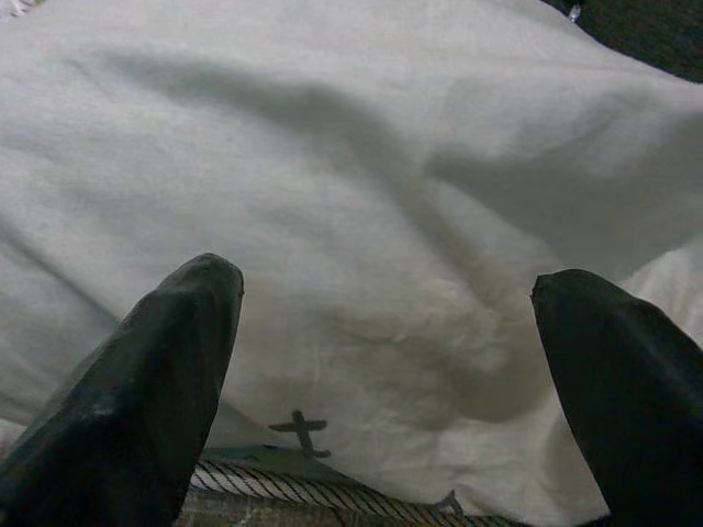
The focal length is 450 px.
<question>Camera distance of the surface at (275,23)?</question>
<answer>5 in</answer>
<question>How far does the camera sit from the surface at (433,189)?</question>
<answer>5 in</answer>
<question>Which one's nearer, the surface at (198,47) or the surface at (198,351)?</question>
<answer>The surface at (198,351)</answer>
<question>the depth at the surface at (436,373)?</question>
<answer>6 in</answer>
